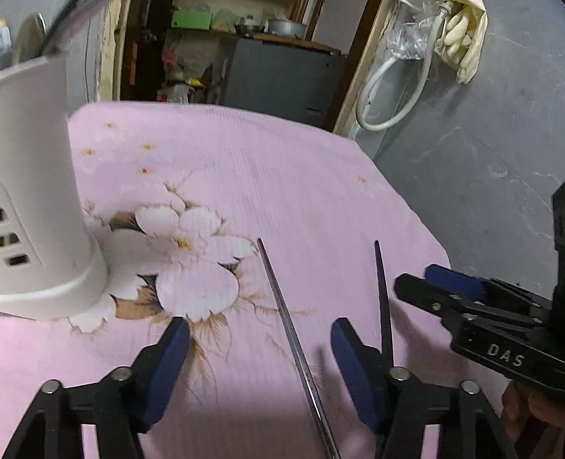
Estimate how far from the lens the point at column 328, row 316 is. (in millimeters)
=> The depth is 162 mm.
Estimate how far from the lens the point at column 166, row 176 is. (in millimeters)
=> The depth is 216 mm.
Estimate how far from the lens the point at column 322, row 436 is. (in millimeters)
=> The depth is 103 mm.
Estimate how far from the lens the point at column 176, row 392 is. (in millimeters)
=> The depth is 100 mm.
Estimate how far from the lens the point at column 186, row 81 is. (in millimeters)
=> The depth is 1520 mm.
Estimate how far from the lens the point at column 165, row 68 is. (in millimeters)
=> The depth is 1225 mm.
